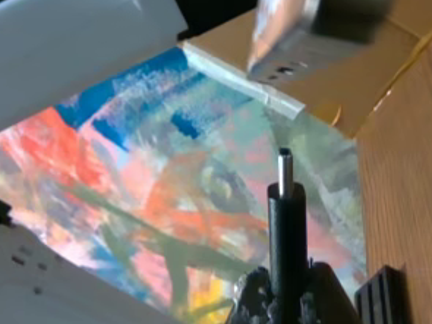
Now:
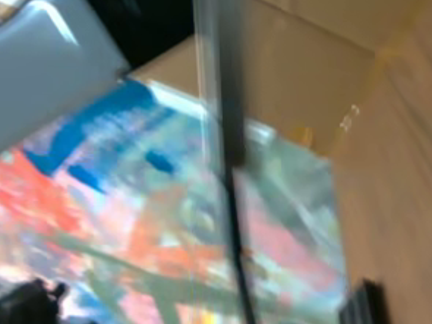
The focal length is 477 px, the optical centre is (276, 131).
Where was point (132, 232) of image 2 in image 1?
[151, 192]
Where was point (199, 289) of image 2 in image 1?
[211, 255]
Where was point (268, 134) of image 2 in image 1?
[298, 109]
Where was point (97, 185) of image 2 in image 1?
[120, 142]
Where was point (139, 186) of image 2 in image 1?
[162, 148]
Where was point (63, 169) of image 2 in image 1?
[88, 122]
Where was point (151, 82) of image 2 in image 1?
[185, 45]
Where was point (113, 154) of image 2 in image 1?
[139, 113]
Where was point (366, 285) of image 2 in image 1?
[388, 271]
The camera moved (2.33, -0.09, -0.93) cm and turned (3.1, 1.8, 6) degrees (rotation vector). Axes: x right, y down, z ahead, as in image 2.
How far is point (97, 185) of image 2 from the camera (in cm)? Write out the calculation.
Same point in image 1: (120, 142)
Lens distortion: small
Without the rotation = (120, 142) rotated by (-3.1, -1.8, -6) degrees = (106, 185)
Parallax in x = 106 - 97 = 9 px, too small to triangulate
Estimated depth ≈ 90.7 cm
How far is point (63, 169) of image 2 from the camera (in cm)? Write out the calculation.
Same point in image 1: (88, 122)
Lens distortion: small
Without the rotation = (88, 122) rotated by (-3.1, -1.8, -6) degrees = (72, 169)
Parallax in x = 72 - 63 = 9 px, too small to triangulate
Estimated depth ≈ 89.2 cm
